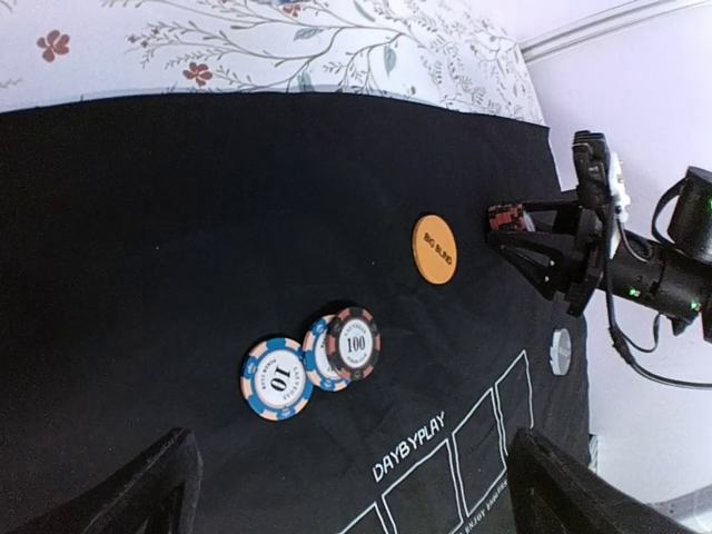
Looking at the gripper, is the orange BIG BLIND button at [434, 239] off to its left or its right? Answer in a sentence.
For the orange BIG BLIND button at [434, 239], it's right.
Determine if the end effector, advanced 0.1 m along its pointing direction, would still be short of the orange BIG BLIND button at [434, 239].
Yes.
